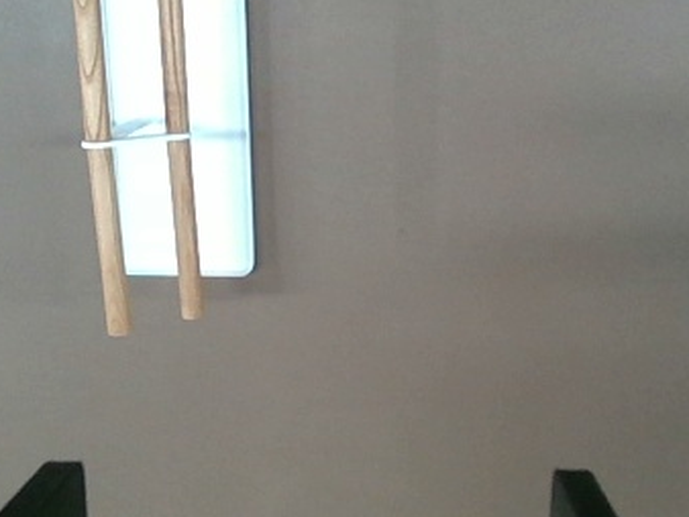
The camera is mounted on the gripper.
> Checking: how far is the surface at x=386, y=17 from my camera right now?
A: 55.5 cm B: 116.3 cm
A
> Compare the depth of the surface at x=255, y=226 and the surface at x=102, y=222; which is closer to the camera?
A: the surface at x=102, y=222 B: the surface at x=255, y=226
A
> What's the z-distance of the surface at x=327, y=391 from the camera?
A: 134.7 cm B: 64.0 cm
B
> When you look at this photo, can you tell me which of the two, the surface at x=363, y=471 or the surface at x=74, y=487, is positioned farther away from the camera that took it?
A: the surface at x=363, y=471 B: the surface at x=74, y=487
A
> Tell me if the surface at x=459, y=27 is nearer to the camera than 100 cm.
A: No B: Yes
B
